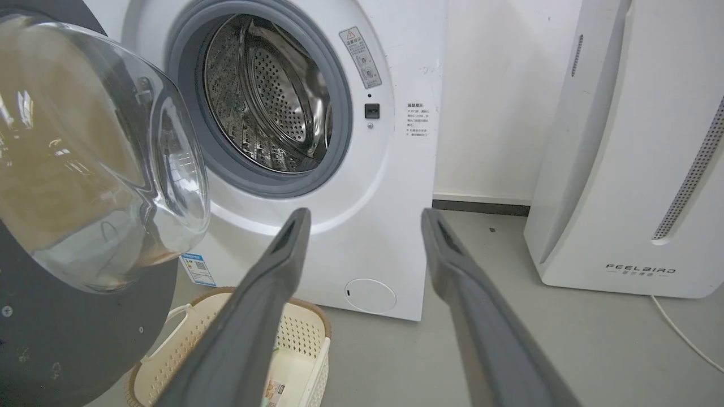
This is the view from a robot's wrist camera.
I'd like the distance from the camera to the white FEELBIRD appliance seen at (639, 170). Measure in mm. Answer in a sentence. I'd say 486 mm.
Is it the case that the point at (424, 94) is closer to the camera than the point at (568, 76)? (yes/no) yes
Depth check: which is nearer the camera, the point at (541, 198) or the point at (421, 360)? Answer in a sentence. The point at (421, 360) is the nearer one.
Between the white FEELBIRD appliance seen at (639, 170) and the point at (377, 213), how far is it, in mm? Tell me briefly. Estimated: 484 mm.
